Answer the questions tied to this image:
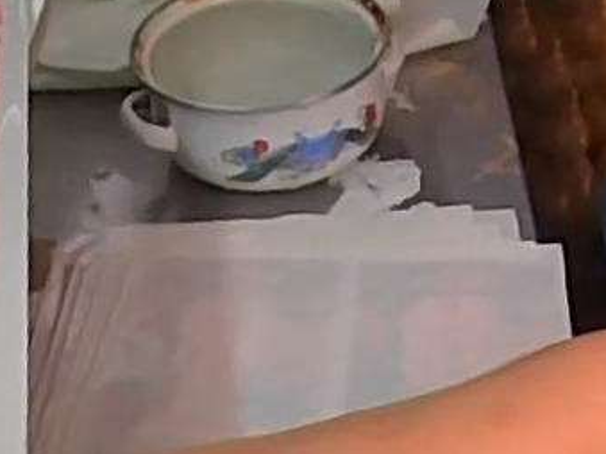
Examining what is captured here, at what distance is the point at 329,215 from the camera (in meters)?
0.605

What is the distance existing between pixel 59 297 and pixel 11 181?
167 mm

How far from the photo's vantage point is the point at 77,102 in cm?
71.7

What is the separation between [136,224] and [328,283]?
0.398 ft

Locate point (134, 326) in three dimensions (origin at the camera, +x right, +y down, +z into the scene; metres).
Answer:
(-0.080, 0.047, 0.551)

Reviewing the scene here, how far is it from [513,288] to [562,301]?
2.4cm

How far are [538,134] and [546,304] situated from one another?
0.836 m

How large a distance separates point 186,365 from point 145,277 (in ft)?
0.216

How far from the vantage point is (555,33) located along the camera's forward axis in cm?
152.6

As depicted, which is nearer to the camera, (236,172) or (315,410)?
(315,410)

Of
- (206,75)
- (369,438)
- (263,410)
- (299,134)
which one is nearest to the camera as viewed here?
(369,438)

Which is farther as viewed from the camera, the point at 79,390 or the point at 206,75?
the point at 206,75

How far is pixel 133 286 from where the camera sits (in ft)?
1.886

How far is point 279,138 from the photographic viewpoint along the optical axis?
59.2 cm

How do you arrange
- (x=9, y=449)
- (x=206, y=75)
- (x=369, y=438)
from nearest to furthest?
1. (x=369, y=438)
2. (x=9, y=449)
3. (x=206, y=75)

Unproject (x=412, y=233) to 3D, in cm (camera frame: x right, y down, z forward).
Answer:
(5.6, 0.3, 59.1)

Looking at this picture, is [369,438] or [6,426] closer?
[369,438]

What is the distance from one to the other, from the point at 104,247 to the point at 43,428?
0.126m

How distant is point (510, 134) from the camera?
25.55 inches

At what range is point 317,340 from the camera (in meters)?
0.528

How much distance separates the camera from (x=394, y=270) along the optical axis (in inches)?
22.16

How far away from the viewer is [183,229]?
1.997 feet

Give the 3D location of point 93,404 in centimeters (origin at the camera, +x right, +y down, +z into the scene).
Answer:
(-9.2, 7.9, 51.1)
